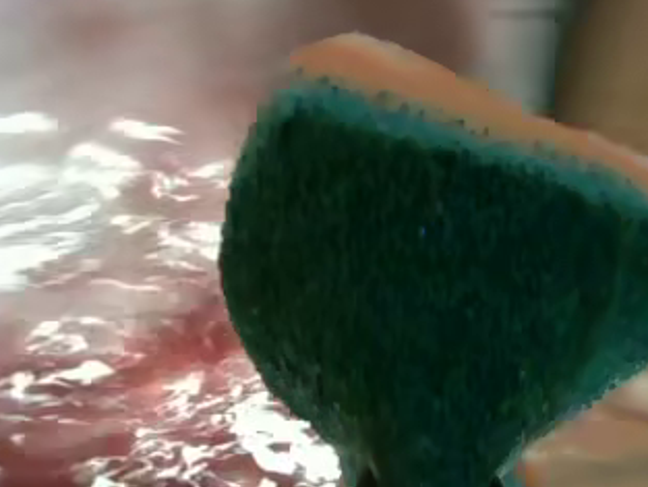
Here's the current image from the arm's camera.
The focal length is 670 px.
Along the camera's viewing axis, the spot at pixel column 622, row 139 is 215 millimetres out.
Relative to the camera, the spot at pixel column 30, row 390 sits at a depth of 213 millimetres.
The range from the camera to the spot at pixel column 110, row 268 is 205 millimetres.
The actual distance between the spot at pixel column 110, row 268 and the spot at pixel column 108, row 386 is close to 38 millimetres.
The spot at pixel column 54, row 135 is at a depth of 195 millimetres.
